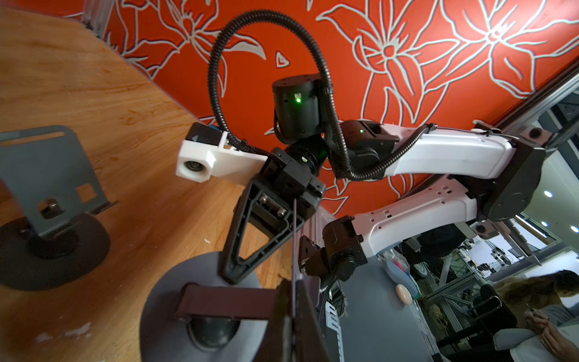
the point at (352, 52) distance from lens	53.4 centimetres
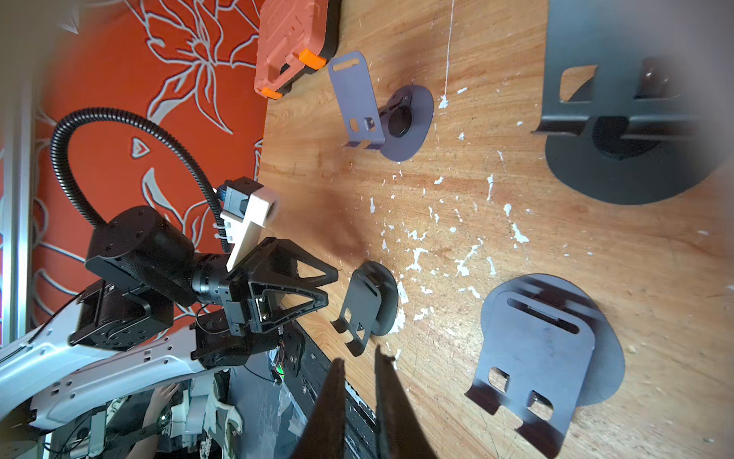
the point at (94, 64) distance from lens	49.7 centimetres
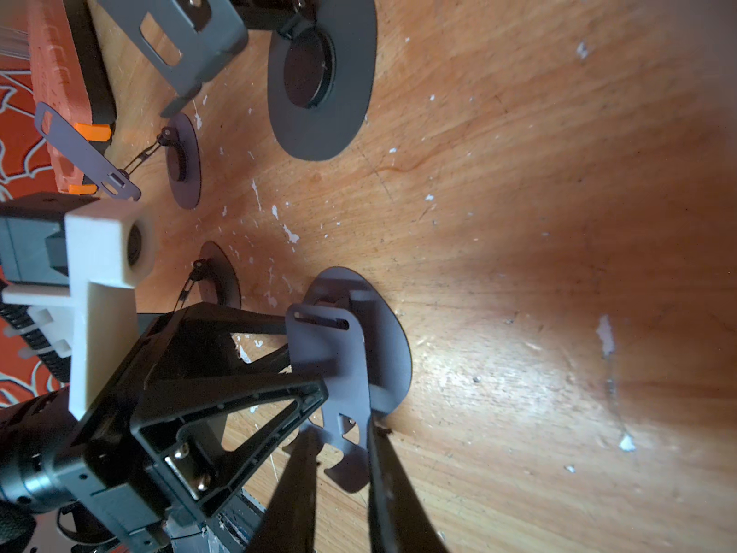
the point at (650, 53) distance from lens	8.9 centimetres
